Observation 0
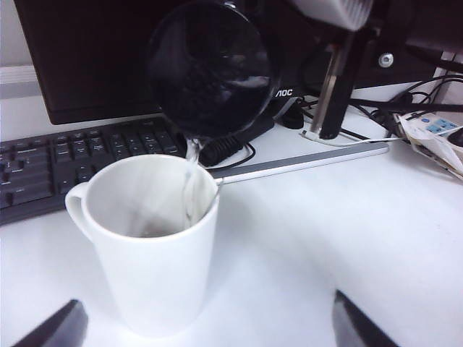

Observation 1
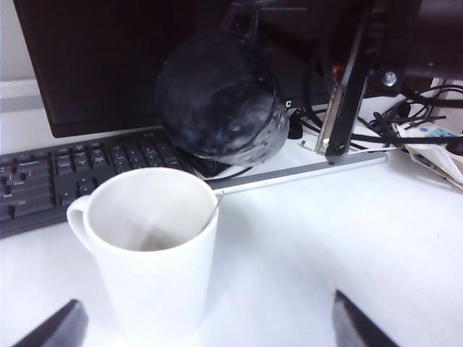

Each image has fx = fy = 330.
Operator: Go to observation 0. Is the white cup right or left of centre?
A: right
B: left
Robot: B: left
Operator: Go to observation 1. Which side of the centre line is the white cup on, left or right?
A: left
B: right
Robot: A: left
